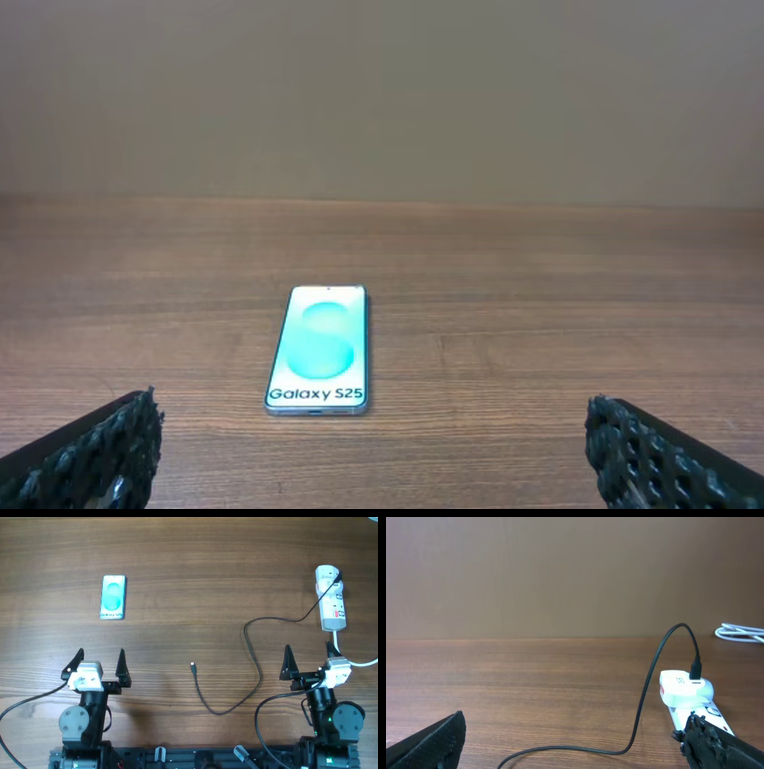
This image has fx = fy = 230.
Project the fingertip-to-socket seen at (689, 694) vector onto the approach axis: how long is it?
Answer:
18.8 cm
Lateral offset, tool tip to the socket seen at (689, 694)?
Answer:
right by 16.0 cm
